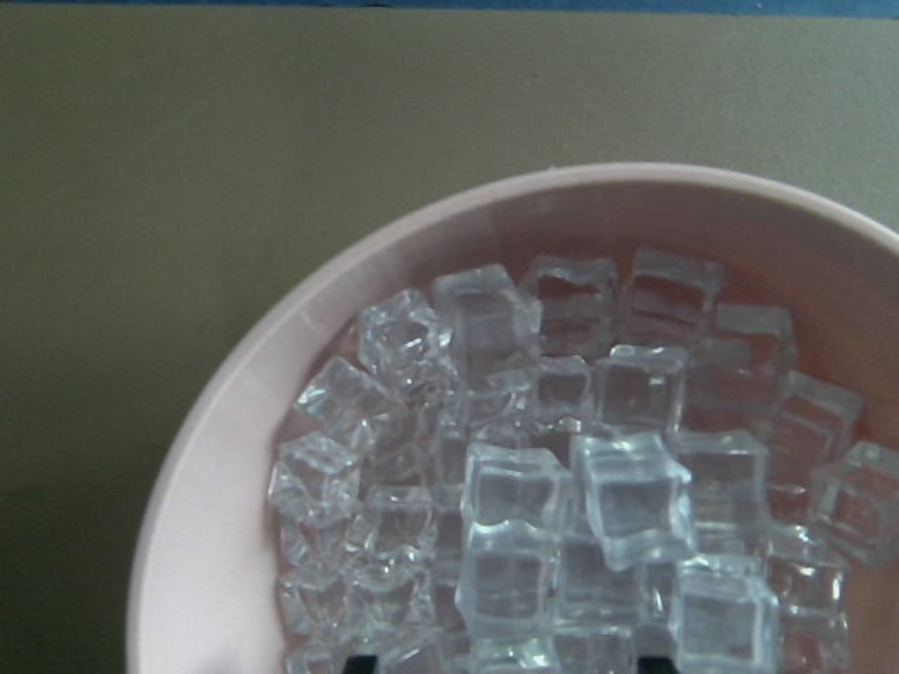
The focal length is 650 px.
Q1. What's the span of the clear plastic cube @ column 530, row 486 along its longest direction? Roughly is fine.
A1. 3 cm.

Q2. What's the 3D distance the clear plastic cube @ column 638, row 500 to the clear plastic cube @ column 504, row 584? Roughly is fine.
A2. 4 cm.

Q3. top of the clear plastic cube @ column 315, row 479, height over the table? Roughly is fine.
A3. 5 cm.

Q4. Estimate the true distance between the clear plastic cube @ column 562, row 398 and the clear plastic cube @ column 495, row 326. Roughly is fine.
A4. 3 cm.

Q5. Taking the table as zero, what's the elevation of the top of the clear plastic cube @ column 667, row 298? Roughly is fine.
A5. 5 cm.

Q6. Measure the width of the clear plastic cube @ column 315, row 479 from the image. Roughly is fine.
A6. 2 cm.

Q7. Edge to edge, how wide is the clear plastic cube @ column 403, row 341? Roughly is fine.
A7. 2 cm.

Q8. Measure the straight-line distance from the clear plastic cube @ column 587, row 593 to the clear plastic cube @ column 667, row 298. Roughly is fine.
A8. 8 cm.

